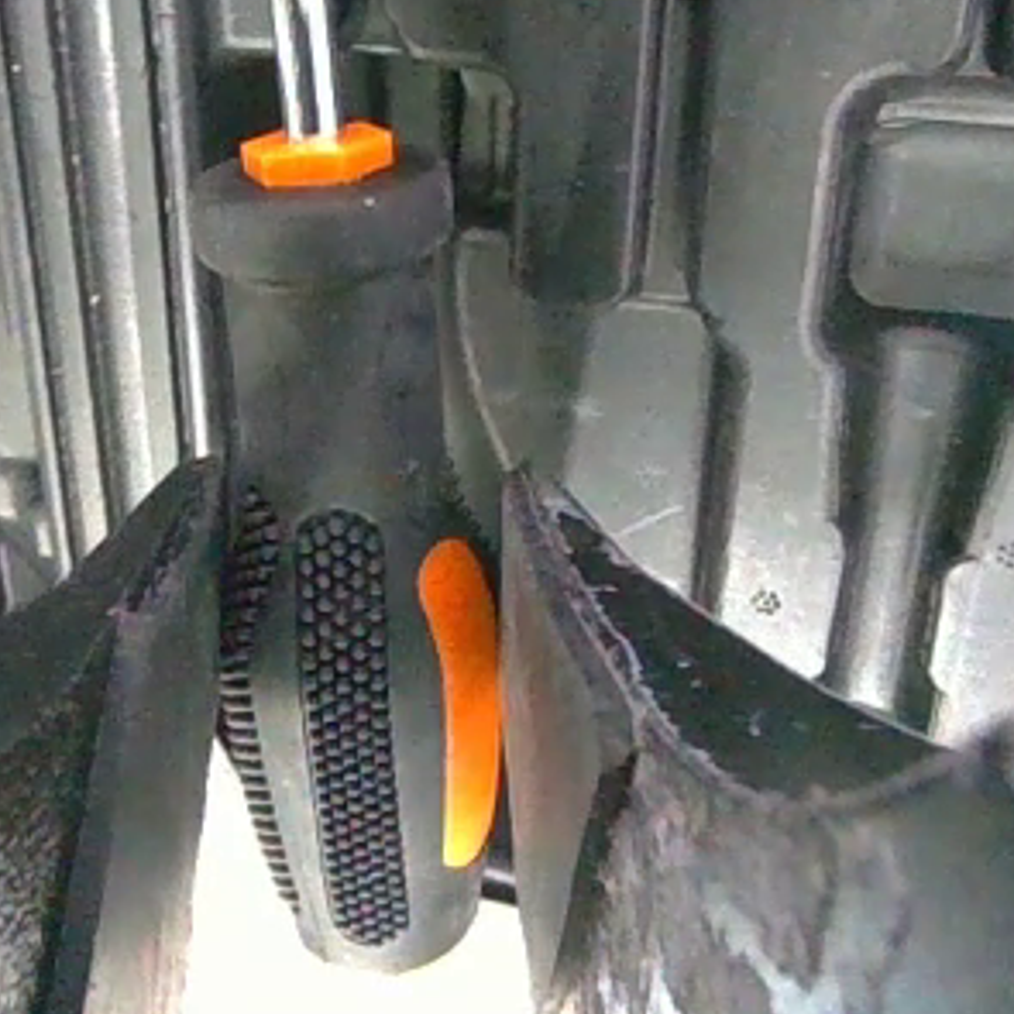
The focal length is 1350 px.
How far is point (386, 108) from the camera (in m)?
0.155
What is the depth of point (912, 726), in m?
0.162
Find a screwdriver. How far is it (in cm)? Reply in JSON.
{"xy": [362, 706], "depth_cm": 13.3}
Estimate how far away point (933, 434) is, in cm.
14.8
